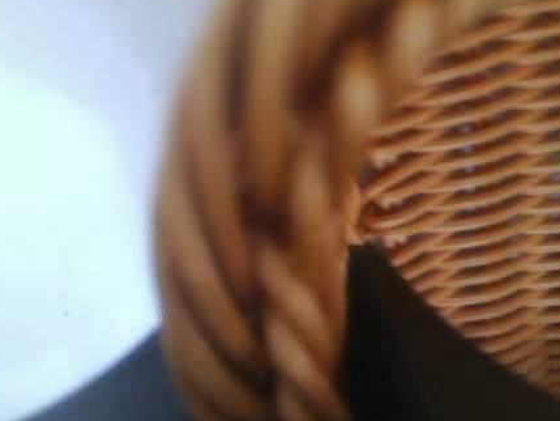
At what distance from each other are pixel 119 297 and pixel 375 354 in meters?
0.088

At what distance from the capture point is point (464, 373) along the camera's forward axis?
78 mm

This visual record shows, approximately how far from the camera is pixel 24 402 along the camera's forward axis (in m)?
0.171

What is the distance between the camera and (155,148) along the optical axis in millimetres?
150

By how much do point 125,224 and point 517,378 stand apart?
4.04 inches

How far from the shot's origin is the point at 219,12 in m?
0.139

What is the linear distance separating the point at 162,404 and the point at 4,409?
0.116 m

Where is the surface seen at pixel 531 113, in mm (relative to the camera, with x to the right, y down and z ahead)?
(58, -22, 152)

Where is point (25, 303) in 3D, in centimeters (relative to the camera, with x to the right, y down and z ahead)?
(-5.8, 2.1, 16.0)

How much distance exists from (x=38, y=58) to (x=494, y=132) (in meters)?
0.100

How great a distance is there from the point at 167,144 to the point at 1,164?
34mm

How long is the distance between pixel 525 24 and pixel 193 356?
0.105 m

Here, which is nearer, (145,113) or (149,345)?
(149,345)

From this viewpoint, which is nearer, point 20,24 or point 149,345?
point 149,345

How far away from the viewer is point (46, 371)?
0.169m

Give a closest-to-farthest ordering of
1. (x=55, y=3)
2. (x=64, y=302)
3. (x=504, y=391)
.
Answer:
1. (x=504, y=391)
2. (x=55, y=3)
3. (x=64, y=302)

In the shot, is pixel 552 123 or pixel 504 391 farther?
pixel 552 123

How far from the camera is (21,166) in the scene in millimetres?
146

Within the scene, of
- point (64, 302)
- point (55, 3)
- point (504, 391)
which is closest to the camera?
point (504, 391)

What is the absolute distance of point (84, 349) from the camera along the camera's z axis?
0.168m

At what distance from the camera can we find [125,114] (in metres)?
0.145

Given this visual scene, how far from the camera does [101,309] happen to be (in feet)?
0.540

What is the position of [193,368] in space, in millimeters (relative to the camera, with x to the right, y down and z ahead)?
(-10, 18, 81)
